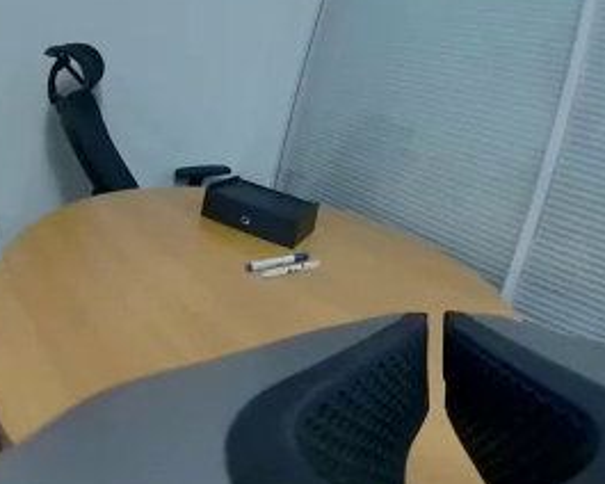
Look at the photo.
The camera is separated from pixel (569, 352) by 6.9 cm.
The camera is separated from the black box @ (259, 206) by 90.4 cm.
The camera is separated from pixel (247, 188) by 101.6 cm.
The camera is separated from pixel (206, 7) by 138.6 cm.
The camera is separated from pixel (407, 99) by 114.8 cm.
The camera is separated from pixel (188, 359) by 51.6 cm.
